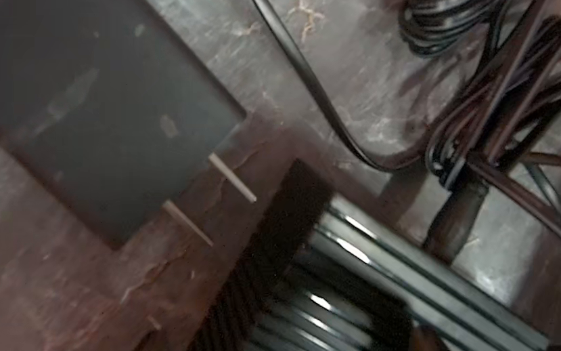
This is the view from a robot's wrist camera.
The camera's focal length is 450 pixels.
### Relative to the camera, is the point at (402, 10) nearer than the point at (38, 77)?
No.

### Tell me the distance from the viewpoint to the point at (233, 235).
12 cm.

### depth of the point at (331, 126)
12 cm.

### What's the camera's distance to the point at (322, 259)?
9 cm.

